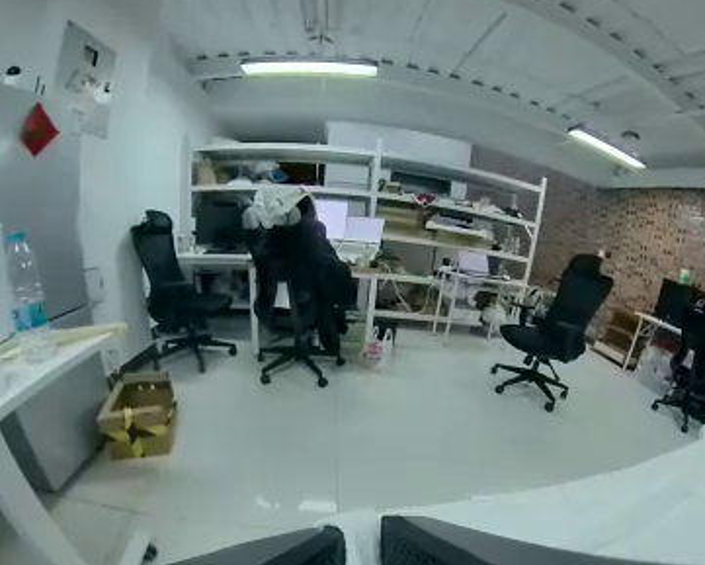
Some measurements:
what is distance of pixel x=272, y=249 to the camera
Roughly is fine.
1.7 m.
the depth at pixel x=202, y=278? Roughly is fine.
3.0 m.
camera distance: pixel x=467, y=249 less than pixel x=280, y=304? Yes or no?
No.
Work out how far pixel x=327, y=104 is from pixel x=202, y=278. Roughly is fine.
2.5 m.
